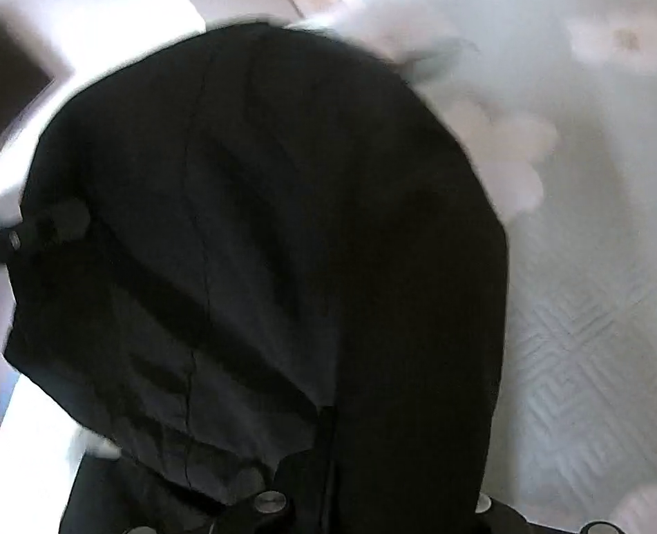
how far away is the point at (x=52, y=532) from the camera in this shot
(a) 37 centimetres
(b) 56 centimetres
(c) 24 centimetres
a
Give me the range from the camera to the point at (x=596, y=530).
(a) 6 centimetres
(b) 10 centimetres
a
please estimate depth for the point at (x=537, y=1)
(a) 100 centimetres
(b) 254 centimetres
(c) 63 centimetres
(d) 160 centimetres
c
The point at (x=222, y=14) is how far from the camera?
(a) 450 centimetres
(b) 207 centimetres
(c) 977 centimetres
b
